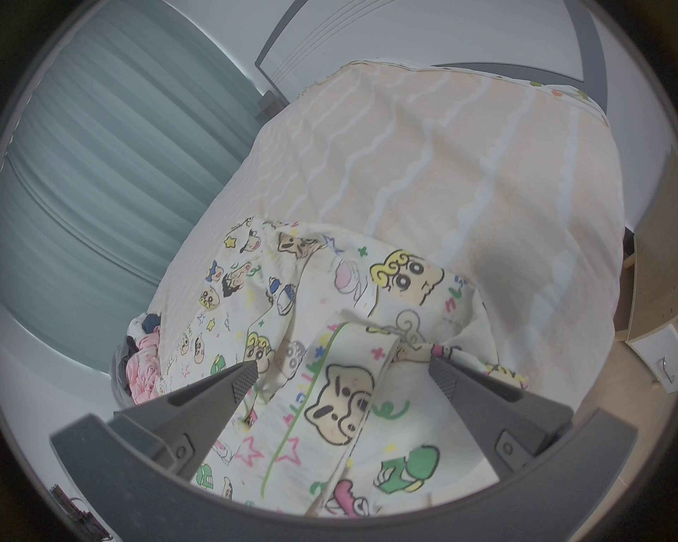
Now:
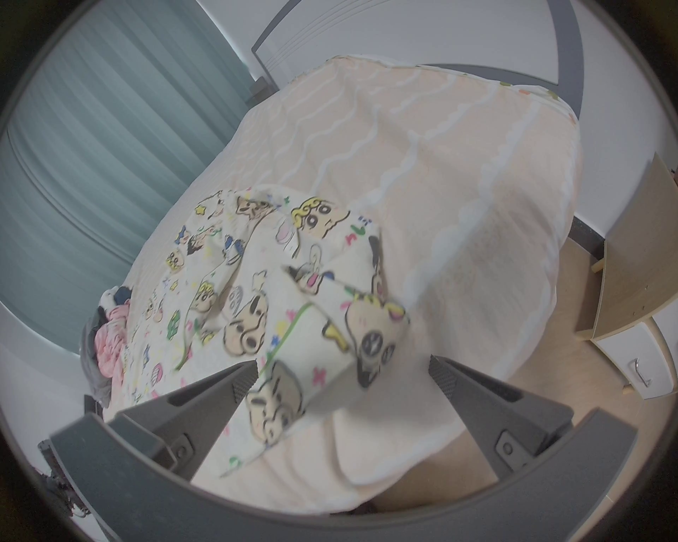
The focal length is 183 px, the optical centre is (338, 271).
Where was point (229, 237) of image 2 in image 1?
[275, 280]
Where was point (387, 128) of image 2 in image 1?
[448, 149]
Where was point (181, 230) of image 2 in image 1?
[212, 266]
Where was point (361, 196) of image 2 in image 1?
[440, 240]
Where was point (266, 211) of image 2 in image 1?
[313, 248]
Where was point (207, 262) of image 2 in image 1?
[251, 308]
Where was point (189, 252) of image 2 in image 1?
[225, 293]
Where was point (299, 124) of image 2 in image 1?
[332, 141]
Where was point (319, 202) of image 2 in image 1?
[407, 258]
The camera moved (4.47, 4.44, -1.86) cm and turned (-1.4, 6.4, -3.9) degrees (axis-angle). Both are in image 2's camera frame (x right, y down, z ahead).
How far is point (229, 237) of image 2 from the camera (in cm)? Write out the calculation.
In image 1: (275, 280)
Lens distortion: too large to triangulate
Depth ≈ 20.7 cm
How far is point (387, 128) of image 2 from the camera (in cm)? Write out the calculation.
In image 1: (448, 149)
Lens distortion: too large to triangulate
Depth ≈ 17.1 cm
